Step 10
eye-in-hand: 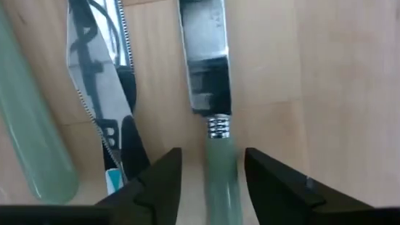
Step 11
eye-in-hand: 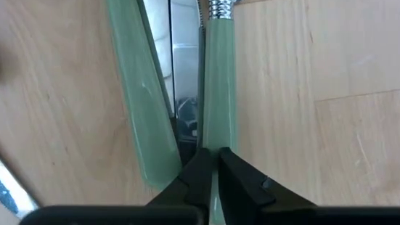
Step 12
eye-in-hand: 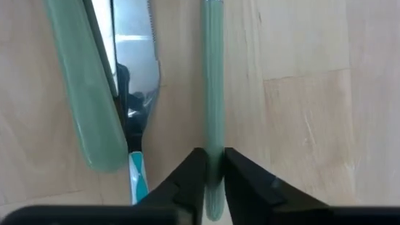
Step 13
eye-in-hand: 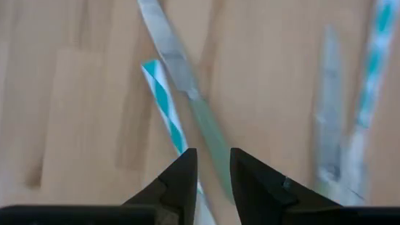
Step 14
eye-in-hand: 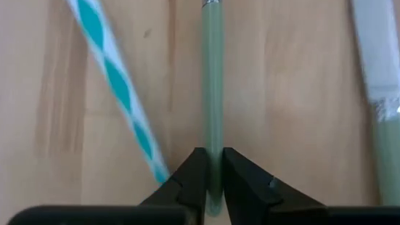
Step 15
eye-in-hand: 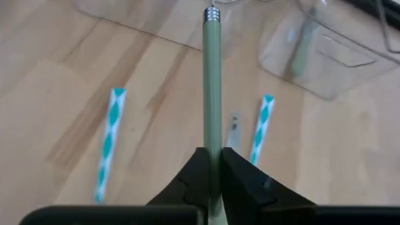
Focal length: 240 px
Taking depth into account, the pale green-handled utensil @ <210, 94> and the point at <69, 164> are 171 millimeters apart.
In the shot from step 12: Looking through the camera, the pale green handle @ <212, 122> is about 100 millimeters away.
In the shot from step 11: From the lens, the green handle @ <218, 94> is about 92 millimeters away.
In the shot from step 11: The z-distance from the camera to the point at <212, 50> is 91 millimeters.
